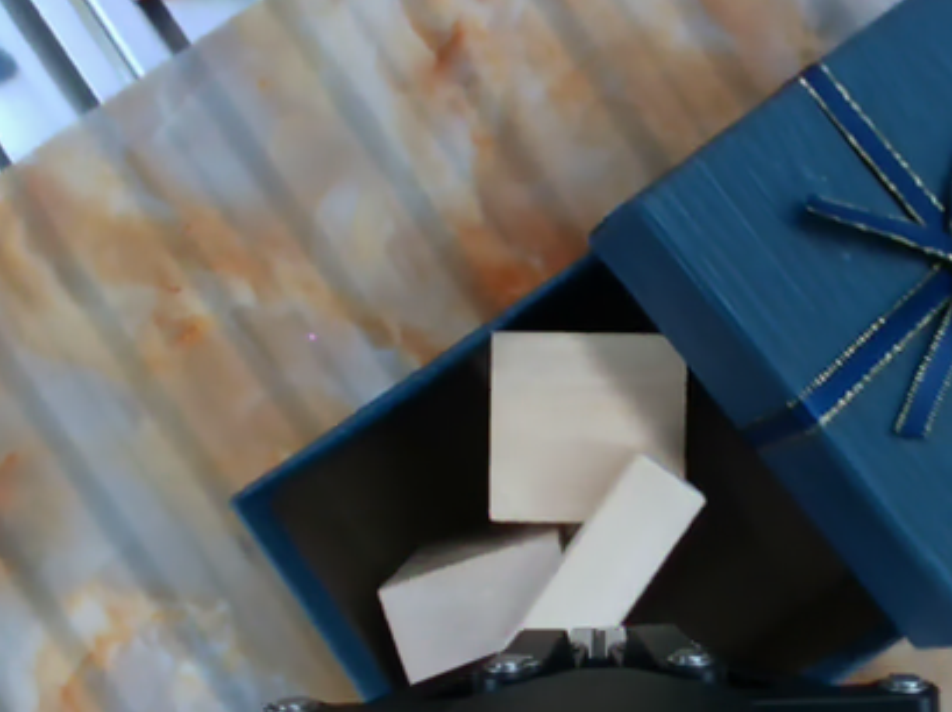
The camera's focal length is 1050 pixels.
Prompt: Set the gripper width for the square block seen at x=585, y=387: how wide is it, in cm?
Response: approx. 5.9 centimetres

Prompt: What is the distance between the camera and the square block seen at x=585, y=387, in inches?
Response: approx. 12.7 inches

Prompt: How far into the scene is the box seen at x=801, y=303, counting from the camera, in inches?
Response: approx. 11.4 inches

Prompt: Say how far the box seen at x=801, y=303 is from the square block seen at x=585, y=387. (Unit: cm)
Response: approx. 7.2 centimetres

